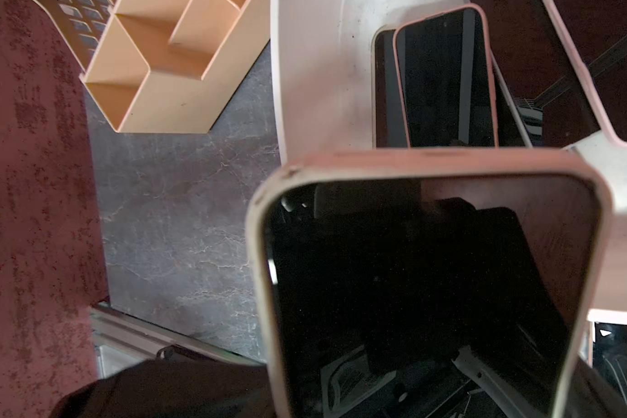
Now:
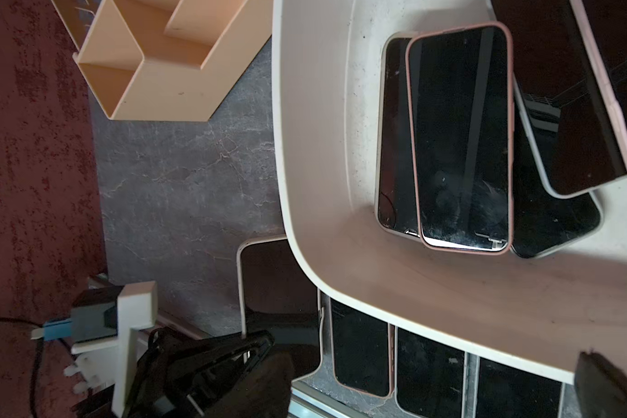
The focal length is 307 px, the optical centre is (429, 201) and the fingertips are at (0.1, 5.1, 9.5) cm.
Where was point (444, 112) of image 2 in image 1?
[431, 90]
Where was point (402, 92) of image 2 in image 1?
[391, 78]
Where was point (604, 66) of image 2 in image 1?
[569, 34]
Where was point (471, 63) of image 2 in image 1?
[454, 44]
